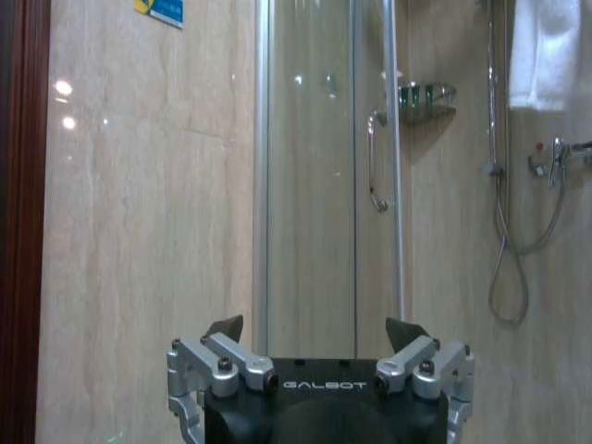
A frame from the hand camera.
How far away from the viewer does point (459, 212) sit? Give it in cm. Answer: Looks like 123.6 cm.
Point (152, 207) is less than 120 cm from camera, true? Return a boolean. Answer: true
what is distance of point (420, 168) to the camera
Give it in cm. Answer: Around 136.5 cm.
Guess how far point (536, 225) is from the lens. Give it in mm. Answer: Point (536, 225) sits about 1043 mm away.
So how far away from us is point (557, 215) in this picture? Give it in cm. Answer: Approximately 100.1 cm.
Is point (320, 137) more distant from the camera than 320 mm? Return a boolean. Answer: true
